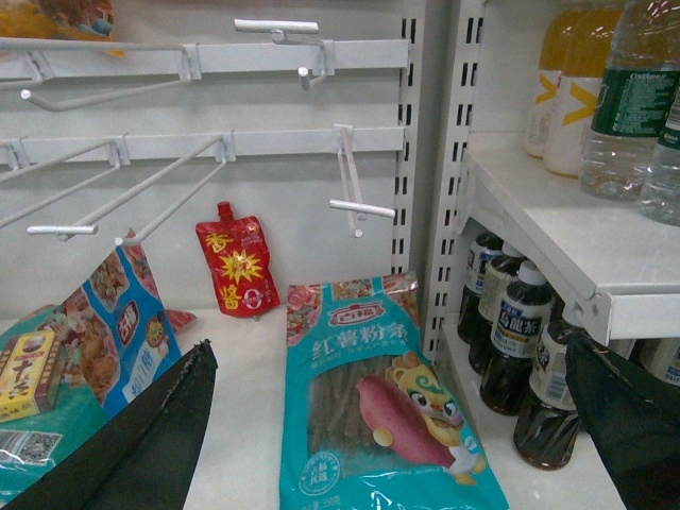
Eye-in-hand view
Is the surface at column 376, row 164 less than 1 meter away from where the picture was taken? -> Yes
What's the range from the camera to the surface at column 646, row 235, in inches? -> It's roughly 13.6 inches from the lens.
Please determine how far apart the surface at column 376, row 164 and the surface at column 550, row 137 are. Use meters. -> About 0.219 meters apart.
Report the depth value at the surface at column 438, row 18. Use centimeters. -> 51.8 centimeters or so.
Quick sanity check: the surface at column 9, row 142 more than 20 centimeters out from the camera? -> Yes
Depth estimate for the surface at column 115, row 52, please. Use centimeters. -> About 46.4 centimeters from the camera.
